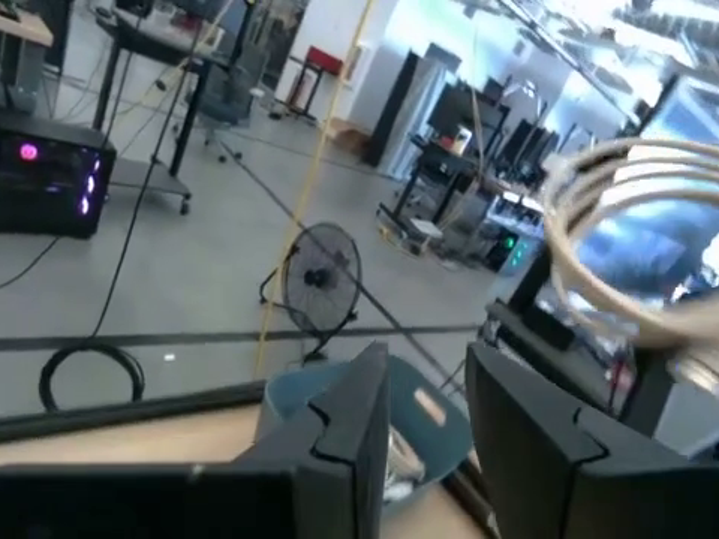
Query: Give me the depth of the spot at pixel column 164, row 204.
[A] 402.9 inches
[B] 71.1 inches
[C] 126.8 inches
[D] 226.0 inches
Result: [C]
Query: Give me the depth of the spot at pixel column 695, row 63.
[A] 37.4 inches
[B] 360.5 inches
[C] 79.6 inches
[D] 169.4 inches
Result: [D]
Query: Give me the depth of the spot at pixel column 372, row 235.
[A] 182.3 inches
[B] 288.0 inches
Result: [A]
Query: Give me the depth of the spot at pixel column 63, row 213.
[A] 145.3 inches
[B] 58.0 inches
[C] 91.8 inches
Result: [C]
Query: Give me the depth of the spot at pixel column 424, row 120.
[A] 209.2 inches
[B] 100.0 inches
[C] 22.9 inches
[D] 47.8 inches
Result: [A]
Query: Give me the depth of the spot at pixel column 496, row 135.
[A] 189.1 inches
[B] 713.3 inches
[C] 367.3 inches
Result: [A]
